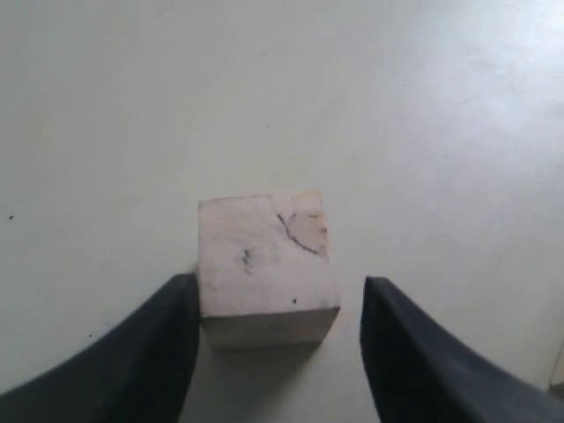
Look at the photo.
Prompt: In a straight line, how far is the small wood cube at (265, 272) from the fingertips (mm)?
Response: 15 mm

